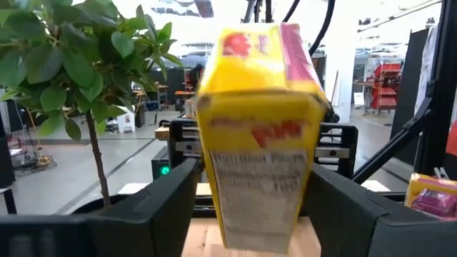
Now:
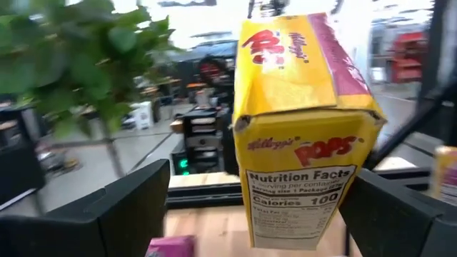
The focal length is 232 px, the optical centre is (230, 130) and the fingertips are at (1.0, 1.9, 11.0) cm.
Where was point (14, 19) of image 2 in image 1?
[14, 14]
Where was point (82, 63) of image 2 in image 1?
[78, 64]
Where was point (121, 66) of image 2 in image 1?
[117, 69]
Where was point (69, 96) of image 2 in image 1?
[60, 95]
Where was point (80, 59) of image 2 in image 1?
[76, 59]
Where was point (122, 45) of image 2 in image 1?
[122, 49]
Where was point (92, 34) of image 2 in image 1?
[92, 36]
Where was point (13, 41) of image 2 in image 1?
[11, 35]
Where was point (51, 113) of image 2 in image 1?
[37, 110]
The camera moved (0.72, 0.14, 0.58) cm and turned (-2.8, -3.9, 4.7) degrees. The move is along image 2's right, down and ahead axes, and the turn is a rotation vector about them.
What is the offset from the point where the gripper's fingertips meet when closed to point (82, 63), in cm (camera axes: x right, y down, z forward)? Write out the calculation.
Match in image 1: (78, 64)
Lens distortion: small
Without the rotation = (78, 64) rotated by (2.8, 3.9, -4.7) degrees = (93, 66)
Parallax in x = 93 − 82 = 11 px
Pixels from centre = 93 − 230 = -137 px
Depth = (focal length × move right − pixels from centre × move ahead) ÷ parallax = (232 × 0.72 − (-137) × 0.58) ÷ 11 = (167.04 − (-79.46)) ÷ 11 = 246.5 ÷ 11 = 22.4 cm
Right of the camera = (x − centre x) × depth ÷ focal length = (82 − 230) × 22.4 ÷ 232 = -14.3 cm
Down from the camera = (y − centre y) × depth ÷ focal length = (63 − 130) × 22.4 ÷ 232 = -6.5 cm
Offset = (right, down, depth) − fingertips = (-14.3, -6.5, 22.4) − (1.0, 1.9, 11.0) = (-15.3, -8.4, 11.4) cm
Would the fingertips close on that exact spot? no
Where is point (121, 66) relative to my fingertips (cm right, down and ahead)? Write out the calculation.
Match in image 1: (117, 69)
Lens distortion: small
Without the rotation = (117, 69) rotated by (2.8, 3.9, -4.7) degrees = (130, 68)
Parallax in x = 130 − 121 = 9 px, too small to triangulate
Depth by eye ≈ 26.1 cm
Right of the camera = (x − centre x) × depth ÷ focal length = (121 − 230) × 26.1 ÷ 232 = -12.3 cm
Down from the camera = (y − centre y) × depth ÷ focal length = (66 − 130) × 26.1 ÷ 232 = -7.2 cm
Offset = (right, down, depth) − fingertips = (-12.3, -7.2, 26.1) − (1.0, 1.9, 11.0) = (-13.3, -9.1, 15.1) cm
Would the fingertips close on that exact spot? no
